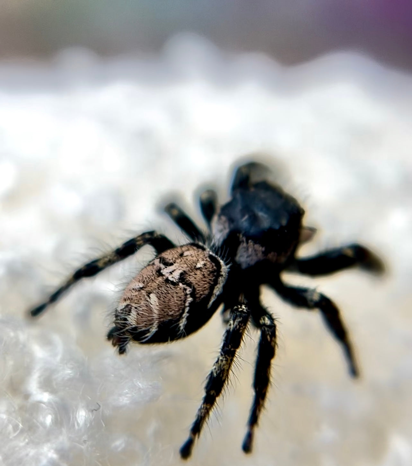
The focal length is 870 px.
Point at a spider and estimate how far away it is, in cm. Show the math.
Location: (226, 282)
Opposite edges: (33, 315), (360, 245)
Apparent span = √((360 − 33)² + (315 − 245)²) = 334 px
Physical span ≈ 1.1 cm
Depth = focal length × physical span / apparent span = 870 × 1.1 / 334 = 2.9 cm
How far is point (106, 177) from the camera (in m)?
0.031
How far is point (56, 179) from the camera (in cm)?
3.0
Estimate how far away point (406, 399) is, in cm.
2.8
